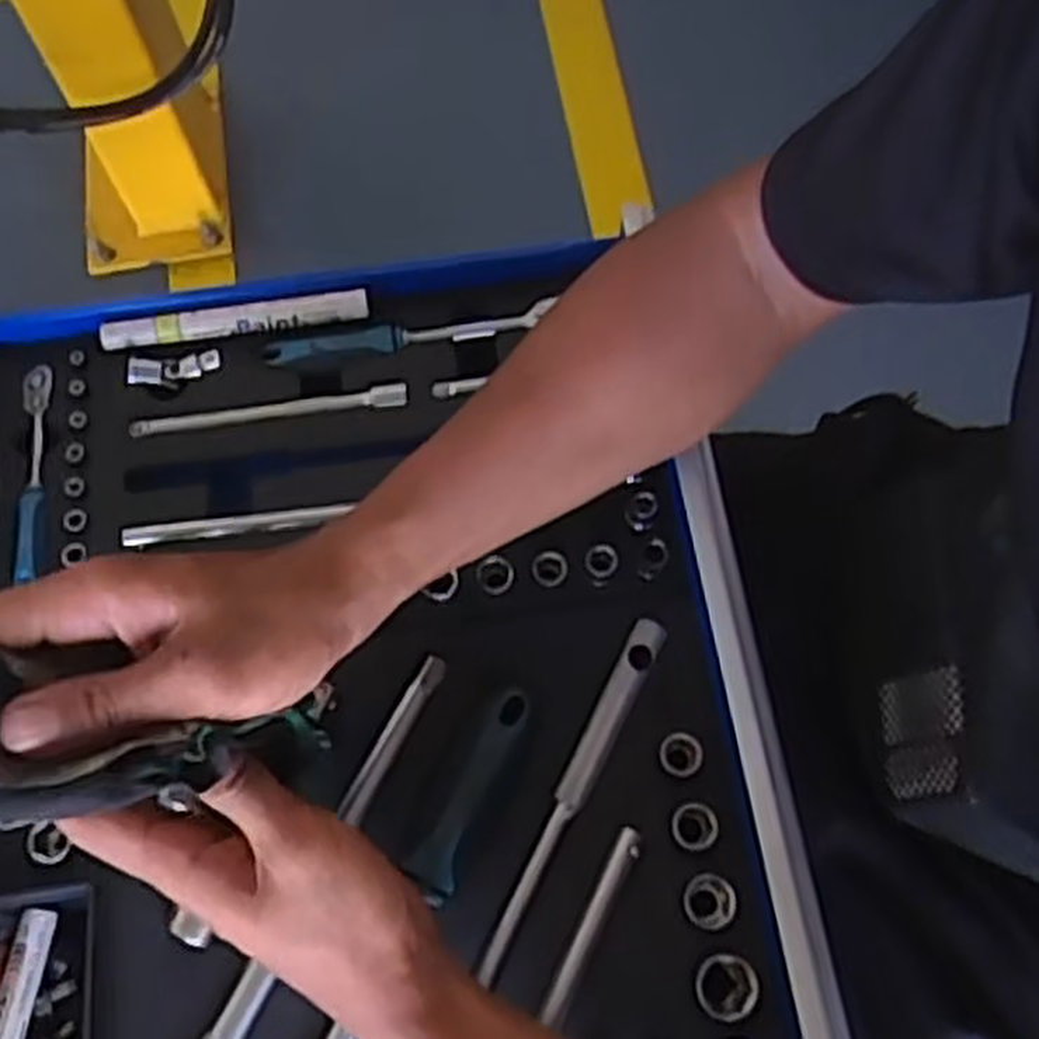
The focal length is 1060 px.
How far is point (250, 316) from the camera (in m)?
0.56
